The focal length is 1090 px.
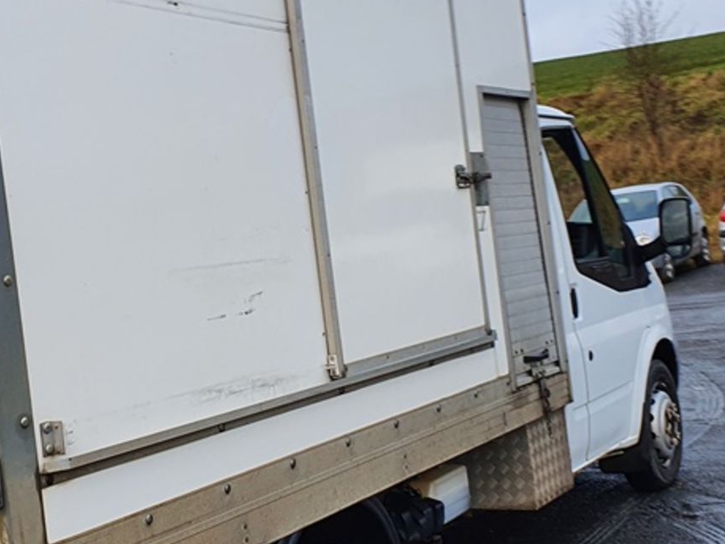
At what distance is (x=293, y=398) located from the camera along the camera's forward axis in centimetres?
314

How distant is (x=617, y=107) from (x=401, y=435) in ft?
51.7

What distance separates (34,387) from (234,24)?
1.30 meters

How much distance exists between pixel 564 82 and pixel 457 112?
2.60 meters

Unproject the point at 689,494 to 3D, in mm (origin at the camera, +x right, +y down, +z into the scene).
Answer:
(1898, 1300, 6436)

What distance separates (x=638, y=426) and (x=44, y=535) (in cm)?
436

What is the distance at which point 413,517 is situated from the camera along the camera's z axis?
13.2 ft

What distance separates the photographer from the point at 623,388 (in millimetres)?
5855

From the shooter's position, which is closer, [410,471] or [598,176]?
[410,471]

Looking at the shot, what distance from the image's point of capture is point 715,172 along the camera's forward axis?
20035mm

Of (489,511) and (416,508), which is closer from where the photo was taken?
(416,508)

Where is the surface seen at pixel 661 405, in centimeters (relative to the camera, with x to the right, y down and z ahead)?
(174, 78, 644)

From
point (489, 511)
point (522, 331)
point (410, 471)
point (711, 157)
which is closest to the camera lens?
point (410, 471)

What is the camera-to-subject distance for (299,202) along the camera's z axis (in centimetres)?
331

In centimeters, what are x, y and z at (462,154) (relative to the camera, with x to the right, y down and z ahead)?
(39, -46, 432)

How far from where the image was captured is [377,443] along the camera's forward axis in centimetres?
352

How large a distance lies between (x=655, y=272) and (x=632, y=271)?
2.70 feet

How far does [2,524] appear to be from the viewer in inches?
89.4

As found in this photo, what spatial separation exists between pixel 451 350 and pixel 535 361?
0.84m

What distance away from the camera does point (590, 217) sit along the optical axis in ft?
18.9

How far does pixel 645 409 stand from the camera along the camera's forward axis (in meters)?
6.21

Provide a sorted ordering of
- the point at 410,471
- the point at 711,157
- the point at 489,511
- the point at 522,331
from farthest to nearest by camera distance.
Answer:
the point at 711,157 > the point at 489,511 > the point at 522,331 > the point at 410,471

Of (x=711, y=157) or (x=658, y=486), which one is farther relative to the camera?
(x=711, y=157)
